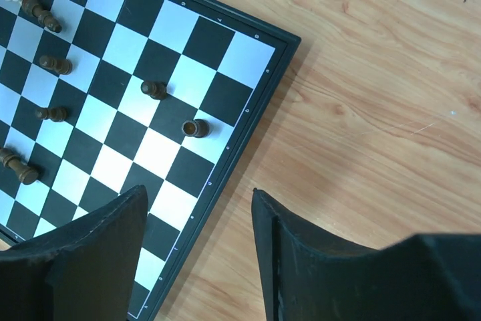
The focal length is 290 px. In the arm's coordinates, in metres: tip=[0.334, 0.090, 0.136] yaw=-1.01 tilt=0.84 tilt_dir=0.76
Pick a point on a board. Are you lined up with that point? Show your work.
Board: at (192, 45)
Going straight down, the gripper lands at: (229, 172)
Gap right in the image ≈ -0.032 m
Gap up in the image ≈ 0.110 m
Image right, in the arm's axes = (cos(yaw), sin(yaw)) = (cos(-1.01), sin(-1.01)) = (0.532, -0.847)
Image up, in the arm's axes = (-sin(yaw), cos(yaw)) = (0.847, 0.532)
Move = gap right · image right + gap up · image up = -0.032 · (0.532, -0.847) + 0.110 · (0.847, 0.532) = (0.076, 0.086) m
New position = tip + move = (0.334, 0.090) + (0.076, 0.086) = (0.410, 0.176) m
Distance to move = √(0.076² + 0.086²) = 0.115 m
Lined up (within 0.02 m)? 0.115 ≥ 0.02, so no
